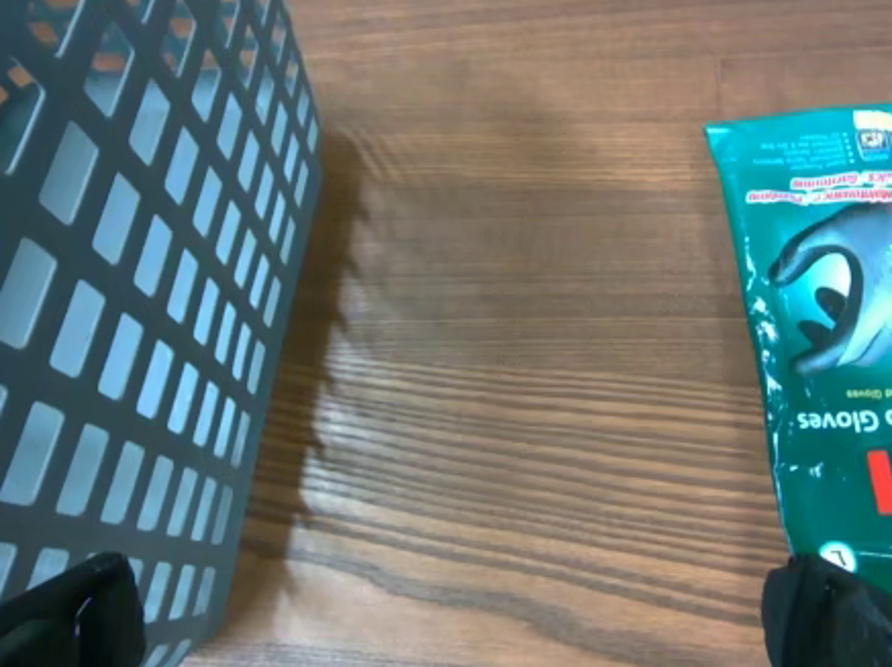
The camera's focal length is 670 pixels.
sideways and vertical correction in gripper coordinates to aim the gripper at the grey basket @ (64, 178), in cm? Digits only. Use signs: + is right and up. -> [-10.7, 3.7]
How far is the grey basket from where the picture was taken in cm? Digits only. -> 17.7
